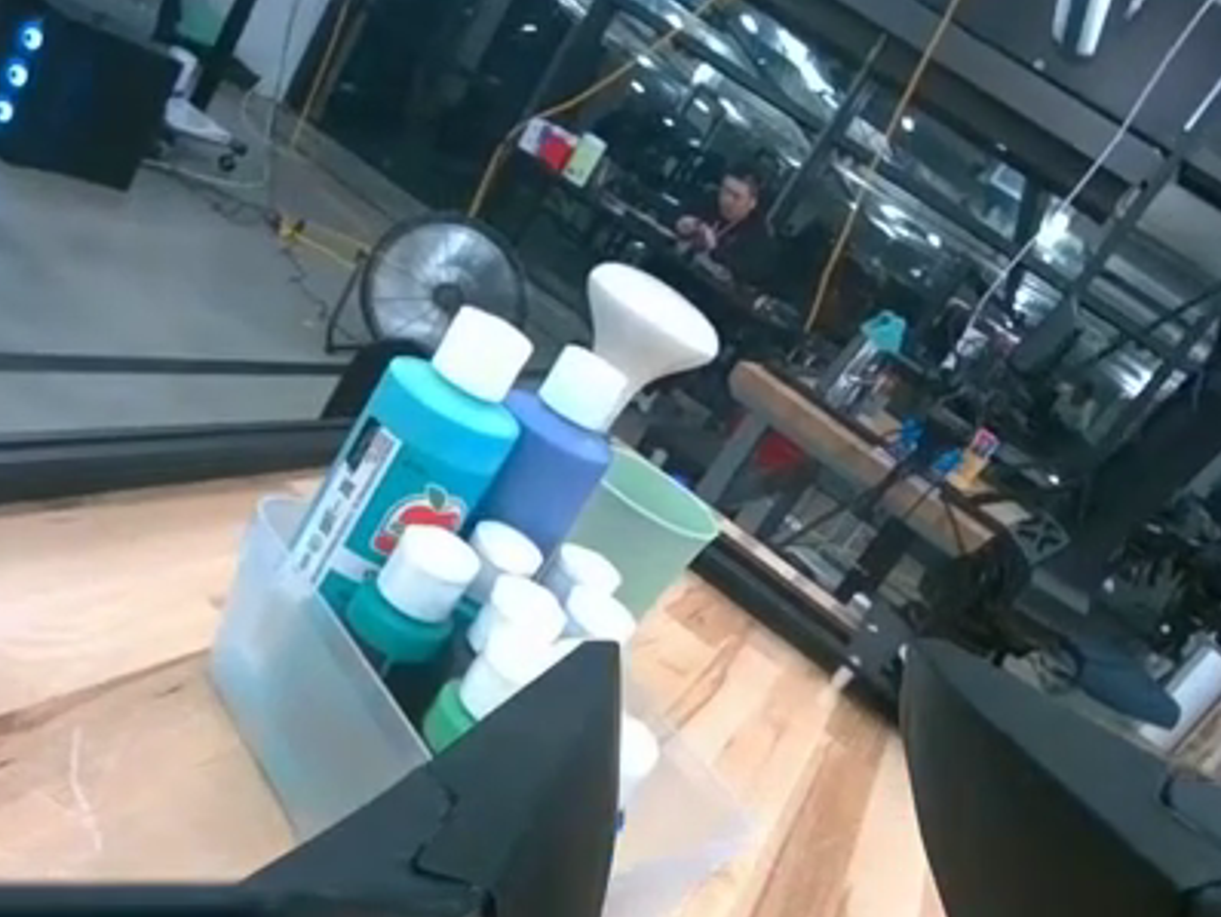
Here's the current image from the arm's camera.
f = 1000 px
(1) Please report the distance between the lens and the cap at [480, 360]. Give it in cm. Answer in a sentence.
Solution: The cap at [480, 360] is at a depth of 33.0 centimeters.
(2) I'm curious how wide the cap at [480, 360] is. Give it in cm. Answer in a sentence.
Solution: The real-world width of the cap at [480, 360] is close to 2.6 centimeters.
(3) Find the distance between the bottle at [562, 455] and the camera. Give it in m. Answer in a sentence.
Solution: The camera is separated from the bottle at [562, 455] by 0.361 meters.
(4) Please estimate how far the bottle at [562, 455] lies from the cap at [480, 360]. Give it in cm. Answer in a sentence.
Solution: The distance from the bottle at [562, 455] to the cap at [480, 360] is 4.9 centimeters.
